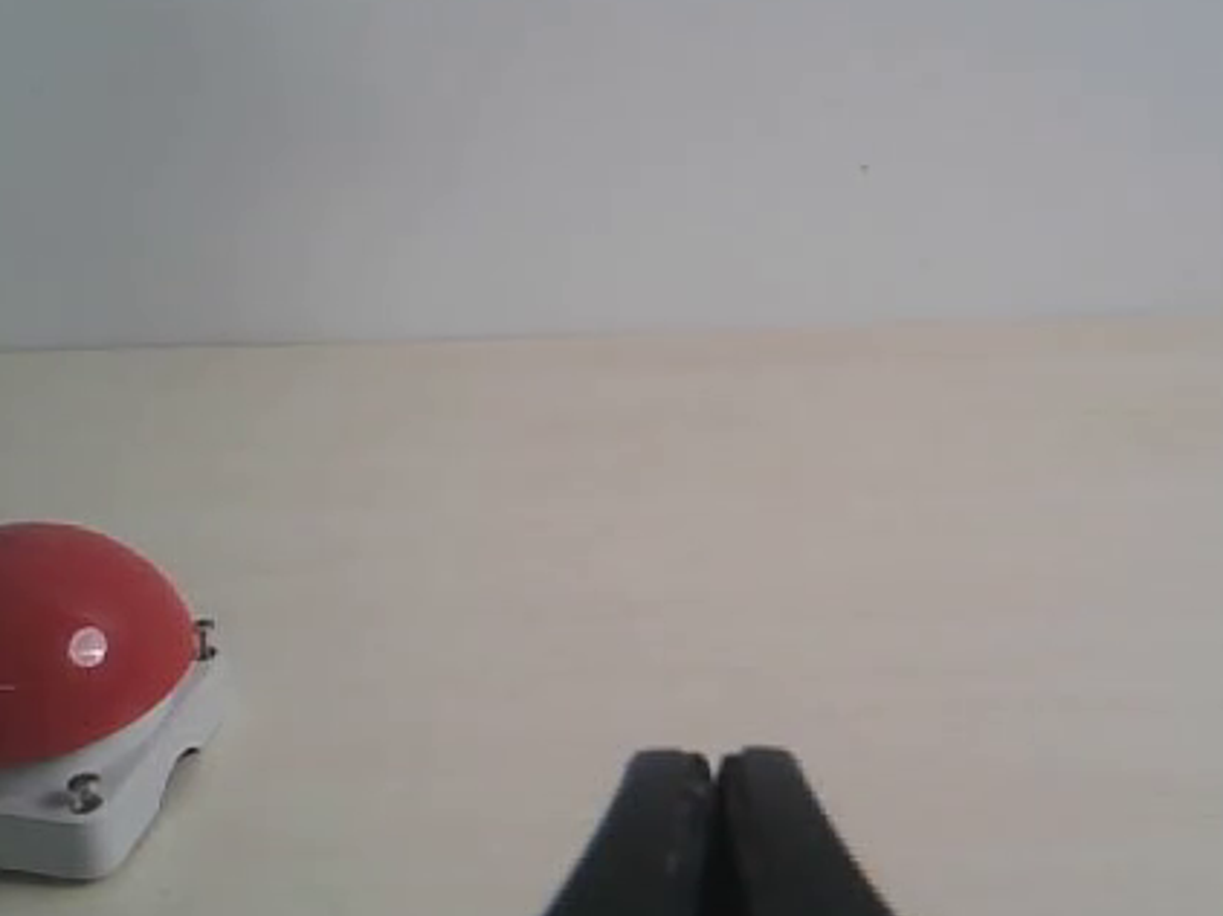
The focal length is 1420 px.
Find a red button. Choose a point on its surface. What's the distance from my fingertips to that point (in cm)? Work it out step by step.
Where the fingertips would meet: at (699, 836), depth ~ 12.0 cm
Red button: at (10, 644), depth ~ 38.1 cm
Forward = object depth - fingertip depth = 38.1 - 12.0 = 26.1 cm
Right of the fingertips ~ -18.4 cm
Down from the fingertips ~ 1.8 cm
Straight-line distance = sqrt(forward**2 + right**2 + down**2) = sqrt(26.1**2 + (-18.4)**2 + 1.8**2) = 32.0 cm
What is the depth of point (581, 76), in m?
0.642
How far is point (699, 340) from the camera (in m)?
0.706
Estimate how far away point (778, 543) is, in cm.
54.0
